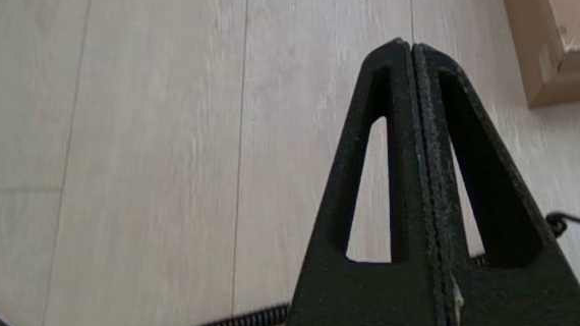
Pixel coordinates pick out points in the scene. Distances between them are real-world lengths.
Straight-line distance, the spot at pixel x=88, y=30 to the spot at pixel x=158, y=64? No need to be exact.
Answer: ~106 mm
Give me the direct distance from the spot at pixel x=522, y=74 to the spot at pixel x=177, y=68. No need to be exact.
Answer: They're about 413 mm apart.
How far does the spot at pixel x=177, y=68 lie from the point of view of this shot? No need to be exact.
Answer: Approximately 813 mm.
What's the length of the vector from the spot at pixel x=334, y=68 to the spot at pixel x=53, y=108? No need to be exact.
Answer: Around 341 mm, point to point.
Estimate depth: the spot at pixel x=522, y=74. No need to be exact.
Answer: The depth is 749 mm.
